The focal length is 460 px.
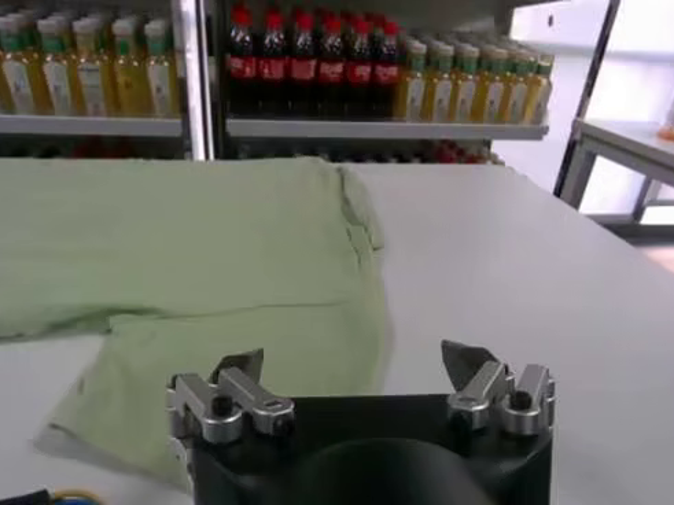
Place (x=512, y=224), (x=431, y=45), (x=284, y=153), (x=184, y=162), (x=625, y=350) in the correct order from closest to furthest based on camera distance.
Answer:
1. (x=625, y=350)
2. (x=512, y=224)
3. (x=184, y=162)
4. (x=431, y=45)
5. (x=284, y=153)

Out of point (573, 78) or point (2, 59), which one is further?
point (573, 78)

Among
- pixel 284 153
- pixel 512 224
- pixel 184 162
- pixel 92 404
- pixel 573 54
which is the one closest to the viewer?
pixel 92 404

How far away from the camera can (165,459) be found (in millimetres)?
229

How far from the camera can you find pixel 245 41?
105.0cm

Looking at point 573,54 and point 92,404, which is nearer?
point 92,404

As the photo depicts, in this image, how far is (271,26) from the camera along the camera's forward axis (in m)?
1.059

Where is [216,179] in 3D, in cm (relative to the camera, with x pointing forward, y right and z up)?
(56.9, -15.0, 9.1)

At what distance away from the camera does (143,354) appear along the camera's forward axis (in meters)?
0.292

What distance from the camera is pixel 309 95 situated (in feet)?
3.724

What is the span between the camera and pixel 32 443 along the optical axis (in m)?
0.234

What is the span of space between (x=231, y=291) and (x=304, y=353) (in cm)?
9.0

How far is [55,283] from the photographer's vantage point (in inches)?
13.94

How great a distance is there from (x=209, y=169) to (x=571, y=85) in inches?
69.10

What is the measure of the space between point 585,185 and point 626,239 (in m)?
1.478

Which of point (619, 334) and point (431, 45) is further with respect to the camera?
point (431, 45)

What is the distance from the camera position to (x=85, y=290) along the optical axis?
13.74 inches

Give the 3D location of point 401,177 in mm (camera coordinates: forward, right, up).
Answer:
(627, 89, 103)

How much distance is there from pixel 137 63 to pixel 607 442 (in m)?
1.122

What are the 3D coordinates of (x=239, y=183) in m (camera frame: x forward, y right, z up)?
(0.561, -0.119, 0.085)

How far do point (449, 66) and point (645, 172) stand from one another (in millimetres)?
523

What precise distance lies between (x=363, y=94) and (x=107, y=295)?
3.119 feet

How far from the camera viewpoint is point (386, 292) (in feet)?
1.241
